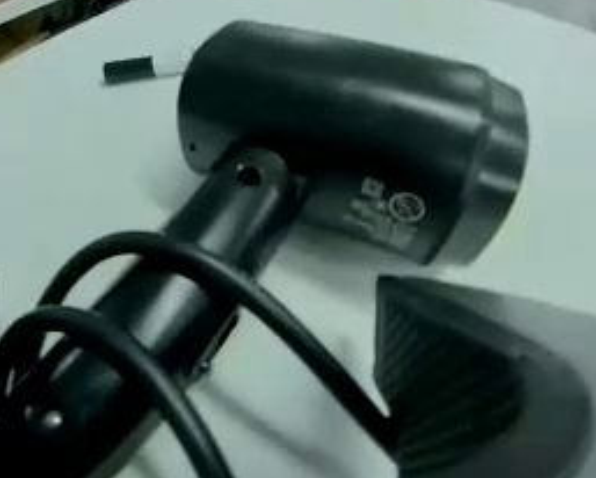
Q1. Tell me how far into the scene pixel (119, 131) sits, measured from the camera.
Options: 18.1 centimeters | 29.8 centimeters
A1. 18.1 centimeters

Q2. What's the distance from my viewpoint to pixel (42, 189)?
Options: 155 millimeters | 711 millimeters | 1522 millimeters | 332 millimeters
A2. 155 millimeters

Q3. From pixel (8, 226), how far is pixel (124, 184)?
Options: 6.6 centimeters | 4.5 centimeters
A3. 6.6 centimeters

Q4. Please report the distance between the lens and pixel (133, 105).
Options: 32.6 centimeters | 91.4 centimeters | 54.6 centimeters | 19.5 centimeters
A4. 19.5 centimeters

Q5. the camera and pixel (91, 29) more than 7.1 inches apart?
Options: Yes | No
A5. Yes

